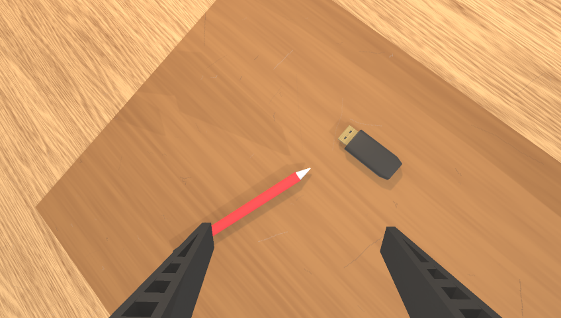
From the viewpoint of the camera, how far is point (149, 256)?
20.0 cm

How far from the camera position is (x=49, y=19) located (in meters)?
0.252

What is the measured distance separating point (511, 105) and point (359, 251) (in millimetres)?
159

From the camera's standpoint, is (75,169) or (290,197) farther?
(75,169)

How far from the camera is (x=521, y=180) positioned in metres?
0.157

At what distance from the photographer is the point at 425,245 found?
16.3 cm

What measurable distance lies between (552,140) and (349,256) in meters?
0.169

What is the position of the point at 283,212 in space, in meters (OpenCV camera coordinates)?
(0.002, 0.045, 0.183)

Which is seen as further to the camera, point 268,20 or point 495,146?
point 268,20

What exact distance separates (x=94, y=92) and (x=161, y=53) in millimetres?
85

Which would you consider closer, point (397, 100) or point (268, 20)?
point (397, 100)

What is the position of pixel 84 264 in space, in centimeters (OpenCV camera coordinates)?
(-18.9, 10.2, 21.0)

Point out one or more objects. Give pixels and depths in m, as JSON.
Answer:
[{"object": "pen", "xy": [258, 201], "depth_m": 0.179}, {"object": "plug", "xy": [370, 152], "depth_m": 0.168}]

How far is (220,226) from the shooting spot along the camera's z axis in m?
0.182

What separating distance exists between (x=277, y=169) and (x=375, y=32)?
143 millimetres

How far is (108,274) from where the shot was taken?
8.06 inches

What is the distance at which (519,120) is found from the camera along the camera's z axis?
162mm

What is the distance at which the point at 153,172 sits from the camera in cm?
20.7
